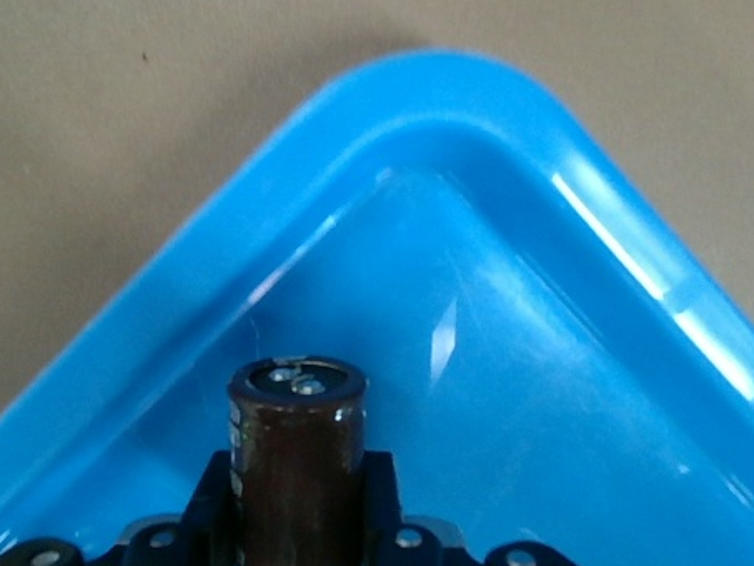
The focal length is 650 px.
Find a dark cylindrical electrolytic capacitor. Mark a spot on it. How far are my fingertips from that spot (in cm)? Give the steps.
Where the fingertips would meet: at (301, 512), depth ≈ 16.4 cm
Dark cylindrical electrolytic capacitor: at (300, 461), depth ≈ 12.9 cm
Forward = object depth - fingertip depth = 12.9 - 16.4 = -3.5 cm
Right of the fingertips ≈ 0.2 cm
Down from the fingertips ≈ -2.4 cm
Distance = √(forward² + right² + down²) = √((-3.5)² + 0.2² + (-2.4)²) = 4.2 cm
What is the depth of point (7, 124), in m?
0.149
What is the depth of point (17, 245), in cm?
15.6
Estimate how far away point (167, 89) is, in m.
0.149
